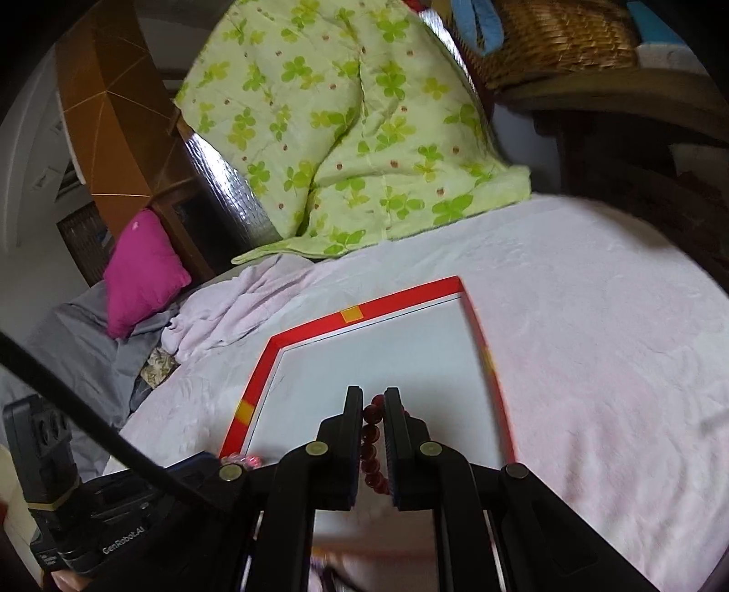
<question>Camera-to-point at <259, 126> range? Report lengths in inches. Tell me briefly.</question>
<answer>Maybe 27.0 in.</answer>
<question>what is distance of the point at <334, 237> to the camera
Report lengths in inches. Tell me briefly.</question>
<answer>Depth: 26.6 in.</answer>
<question>how about the point at <168, 375>, is it farther than 50 in from the camera</question>
<answer>no</answer>
<question>Is the point at <167, 225> more than 20 in from where the picture was taken?</question>
<answer>yes</answer>
<question>From the camera, how far is the point at <430, 236>? Report lengths in inches. Answer in a sentence.</question>
<answer>It's roughly 20.0 in from the lens.</answer>
<question>How far is the point at <168, 375> to the point at <430, 236>? Report lengths in inches. Tell me briefly.</question>
<answer>Estimated: 28.8 in.</answer>
<question>How far off is the point at <519, 158> from whoever took this picture? Report lengths in inches. Tell me briefly.</question>
<answer>Looks like 27.9 in.</answer>
<question>Distance of the point at <144, 339> from the lens? Report lengths in inches. Answer in a sentence.</question>
<answer>The point at <144, 339> sits about 25.1 in away.</answer>
